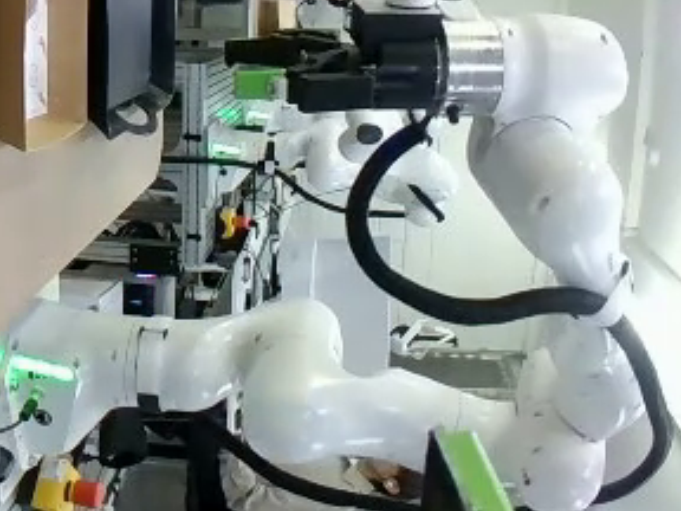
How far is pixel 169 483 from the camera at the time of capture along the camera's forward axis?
13.159ft

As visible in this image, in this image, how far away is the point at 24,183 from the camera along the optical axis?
2.094 feet

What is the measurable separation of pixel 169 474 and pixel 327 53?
364.7cm

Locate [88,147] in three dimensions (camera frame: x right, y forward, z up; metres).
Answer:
(-0.245, 0.806, 0.104)

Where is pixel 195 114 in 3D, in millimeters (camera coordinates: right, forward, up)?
(-399, 2325, 389)

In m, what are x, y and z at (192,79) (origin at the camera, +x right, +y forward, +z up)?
(-0.407, 2.324, 0.490)

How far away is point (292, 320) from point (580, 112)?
44.9 cm

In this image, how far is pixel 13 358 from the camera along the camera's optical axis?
92.9 centimetres

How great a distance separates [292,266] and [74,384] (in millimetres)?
1846

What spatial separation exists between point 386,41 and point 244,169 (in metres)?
1.976

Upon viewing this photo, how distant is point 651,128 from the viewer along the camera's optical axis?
401.1 centimetres

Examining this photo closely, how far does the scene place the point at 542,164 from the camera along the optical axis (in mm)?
698

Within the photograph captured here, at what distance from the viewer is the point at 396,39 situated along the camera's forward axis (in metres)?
0.649

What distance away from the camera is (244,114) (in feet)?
8.803

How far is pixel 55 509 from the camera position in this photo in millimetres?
1048

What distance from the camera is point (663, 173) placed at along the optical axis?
388.5 centimetres
